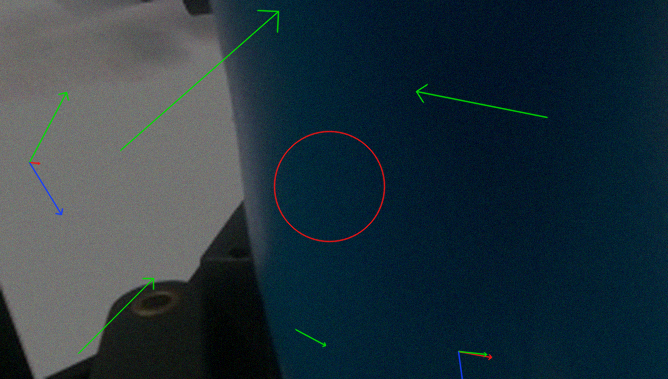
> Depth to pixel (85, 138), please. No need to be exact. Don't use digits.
twelve inches
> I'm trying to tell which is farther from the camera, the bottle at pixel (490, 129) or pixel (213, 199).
pixel (213, 199)
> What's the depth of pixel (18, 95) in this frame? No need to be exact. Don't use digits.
fifteen inches
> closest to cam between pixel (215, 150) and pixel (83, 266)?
pixel (83, 266)
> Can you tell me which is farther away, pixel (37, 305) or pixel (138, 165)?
pixel (138, 165)
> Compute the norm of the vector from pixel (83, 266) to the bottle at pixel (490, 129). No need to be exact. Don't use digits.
nine inches
